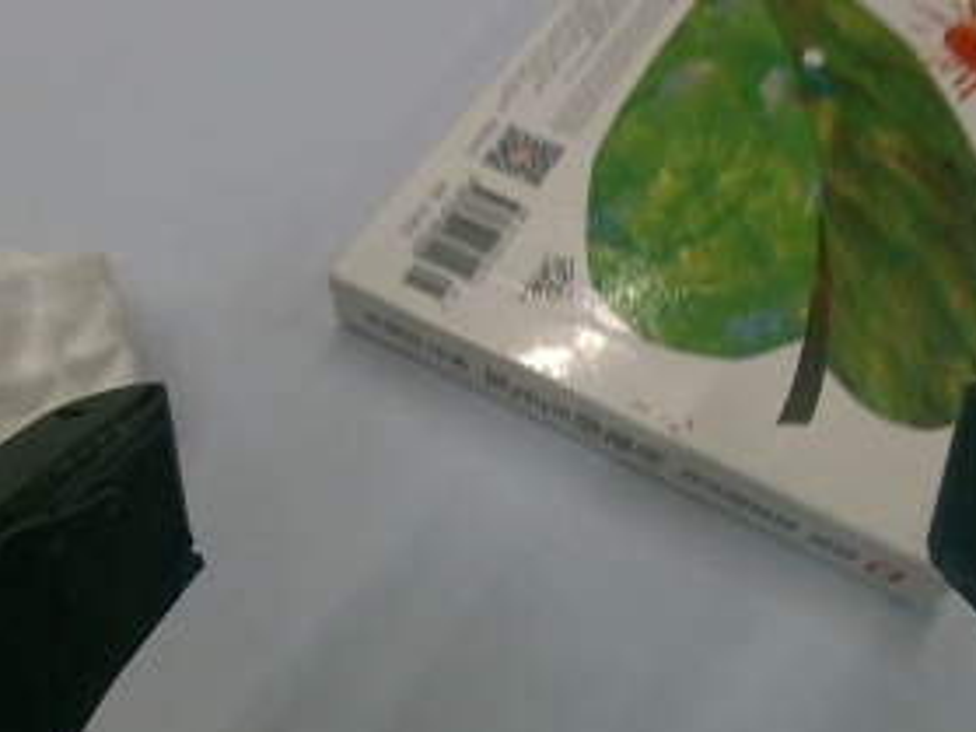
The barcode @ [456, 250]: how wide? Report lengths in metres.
0.013
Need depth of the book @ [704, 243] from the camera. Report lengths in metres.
0.159
